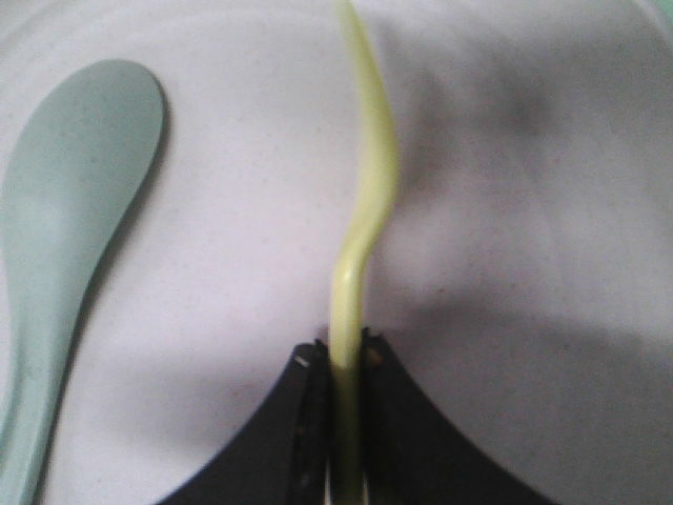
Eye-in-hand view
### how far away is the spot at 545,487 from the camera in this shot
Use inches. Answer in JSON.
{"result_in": 4.8}

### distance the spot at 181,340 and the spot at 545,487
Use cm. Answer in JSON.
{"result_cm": 9.5}

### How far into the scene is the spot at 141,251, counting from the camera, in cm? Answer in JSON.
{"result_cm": 13.5}

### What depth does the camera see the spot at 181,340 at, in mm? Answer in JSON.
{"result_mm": 134}

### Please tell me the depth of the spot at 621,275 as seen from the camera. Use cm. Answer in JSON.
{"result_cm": 11.6}

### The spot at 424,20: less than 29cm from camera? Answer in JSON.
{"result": true}

